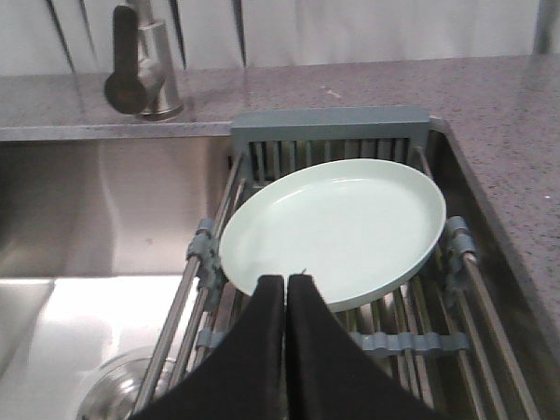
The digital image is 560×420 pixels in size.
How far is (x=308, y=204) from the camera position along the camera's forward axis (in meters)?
0.421

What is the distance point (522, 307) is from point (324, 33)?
436 mm

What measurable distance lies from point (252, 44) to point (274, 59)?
3.3 cm

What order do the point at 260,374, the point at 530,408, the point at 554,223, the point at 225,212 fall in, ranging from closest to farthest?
the point at 260,374
the point at 530,408
the point at 554,223
the point at 225,212

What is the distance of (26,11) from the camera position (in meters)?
0.589

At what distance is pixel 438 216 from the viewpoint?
32.6cm

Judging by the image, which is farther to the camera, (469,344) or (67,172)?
(67,172)

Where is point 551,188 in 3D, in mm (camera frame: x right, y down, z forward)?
(182, -15, 309)

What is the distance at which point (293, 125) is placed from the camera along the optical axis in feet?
1.452

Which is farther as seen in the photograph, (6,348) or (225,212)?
(6,348)

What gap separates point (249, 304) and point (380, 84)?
17.95 inches

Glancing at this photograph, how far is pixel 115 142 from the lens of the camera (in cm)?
48.4

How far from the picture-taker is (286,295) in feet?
0.357

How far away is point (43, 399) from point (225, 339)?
0.465 metres

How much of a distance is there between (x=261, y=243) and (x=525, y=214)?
0.655ft

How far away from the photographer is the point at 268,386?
0.070m

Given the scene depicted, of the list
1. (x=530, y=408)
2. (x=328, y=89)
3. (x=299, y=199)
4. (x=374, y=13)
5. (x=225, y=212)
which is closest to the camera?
(x=530, y=408)

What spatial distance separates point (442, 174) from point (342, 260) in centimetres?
12.8

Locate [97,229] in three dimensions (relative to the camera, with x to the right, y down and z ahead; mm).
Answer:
(-215, 23, 551)

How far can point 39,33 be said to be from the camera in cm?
60.2

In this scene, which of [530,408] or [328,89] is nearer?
[530,408]

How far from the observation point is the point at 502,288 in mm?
272

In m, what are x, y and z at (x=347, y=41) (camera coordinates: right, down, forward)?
(0.085, -0.214, 0.576)
